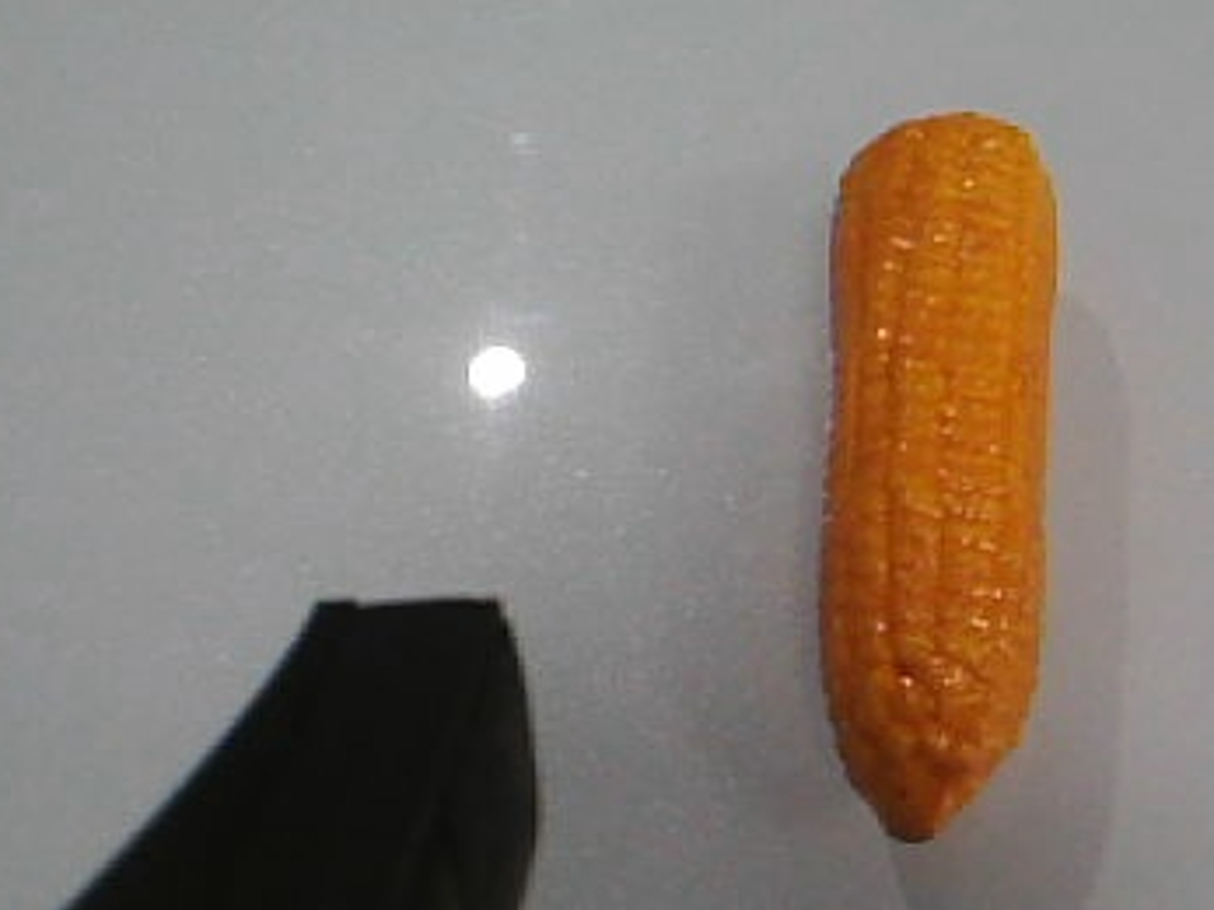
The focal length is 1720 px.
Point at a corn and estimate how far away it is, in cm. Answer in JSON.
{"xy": [932, 589], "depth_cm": 28.5}
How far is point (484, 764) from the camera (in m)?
0.098
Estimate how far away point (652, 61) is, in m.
0.400
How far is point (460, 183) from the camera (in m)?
0.385
